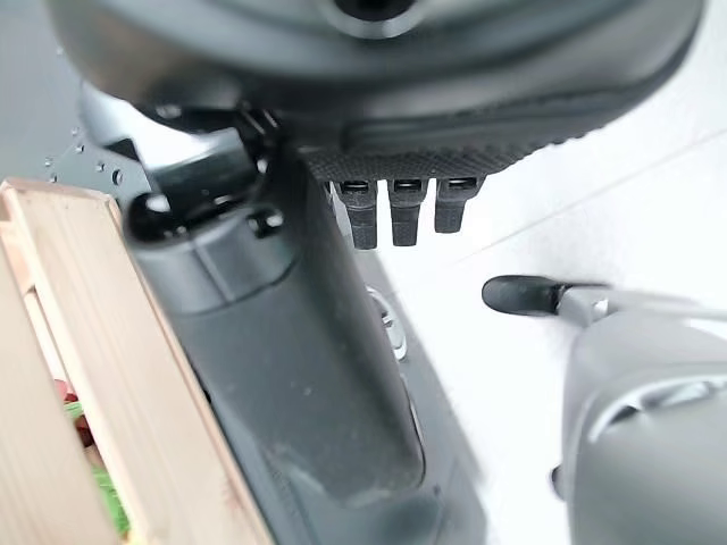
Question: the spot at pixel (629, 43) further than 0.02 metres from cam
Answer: yep

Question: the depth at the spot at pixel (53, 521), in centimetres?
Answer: about 16.4 centimetres

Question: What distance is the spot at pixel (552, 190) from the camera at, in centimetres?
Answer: about 54.6 centimetres

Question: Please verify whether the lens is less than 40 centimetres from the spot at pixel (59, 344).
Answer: yep

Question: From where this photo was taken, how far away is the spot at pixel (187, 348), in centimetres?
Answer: about 6.2 centimetres

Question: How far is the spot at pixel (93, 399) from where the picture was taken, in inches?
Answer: about 8.0 inches

